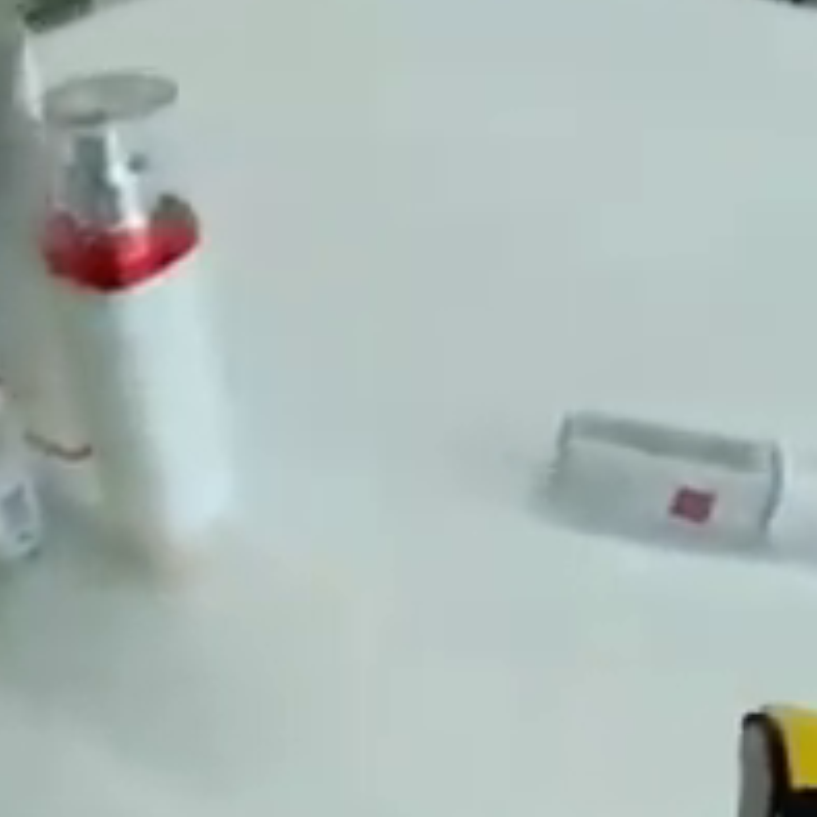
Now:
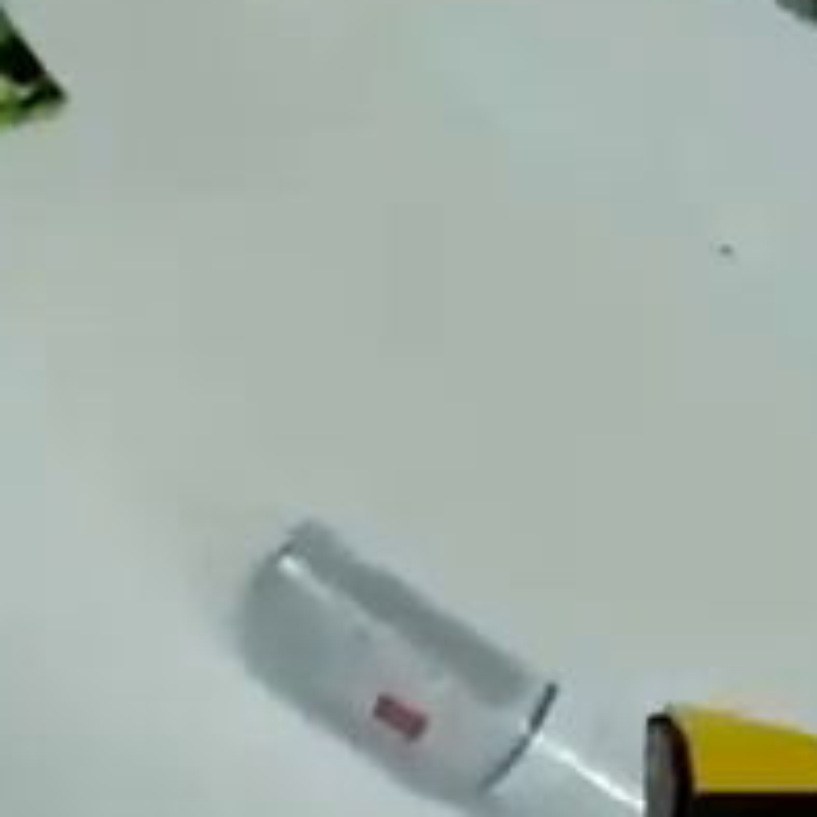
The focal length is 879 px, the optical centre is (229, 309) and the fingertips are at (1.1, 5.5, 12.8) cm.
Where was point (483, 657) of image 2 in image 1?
[730, 449]
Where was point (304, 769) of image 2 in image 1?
[636, 567]
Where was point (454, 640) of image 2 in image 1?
[709, 446]
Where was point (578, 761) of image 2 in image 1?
[812, 485]
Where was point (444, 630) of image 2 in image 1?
[699, 443]
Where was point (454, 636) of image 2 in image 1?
[701, 436]
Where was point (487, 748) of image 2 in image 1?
[754, 503]
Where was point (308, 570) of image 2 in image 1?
[590, 439]
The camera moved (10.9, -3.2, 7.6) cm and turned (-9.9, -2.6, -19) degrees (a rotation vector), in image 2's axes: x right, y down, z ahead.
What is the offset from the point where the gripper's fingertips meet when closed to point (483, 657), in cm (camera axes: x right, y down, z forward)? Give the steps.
Same point in image 1: (730, 449)
Lens distortion: too large to triangulate
Estimated depth ≈ 20.6 cm
Right of the camera ≈ 6.5 cm
Down from the camera ≈ 8.9 cm
Offset = (right, down, depth) − fingertips = (6.5, 8.9, 20.6) − (1.1, 5.5, 12.8) = (5.4, 3.4, 7.8) cm
Between the fingers? no
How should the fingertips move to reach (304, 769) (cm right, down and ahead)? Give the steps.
Same point in image 1: (636, 567)
Lens distortion: too large to triangulate
Estimated depth ≈ 20.8 cm
Right of the camera ≈ 2.0 cm
Down from the camera ≈ 12.1 cm
Offset = (right, down, depth) − fingertips = (2.0, 12.1, 20.8) − (1.1, 5.5, 12.8) = (0.9, 6.6, 8.0) cm
Between the fingers? no
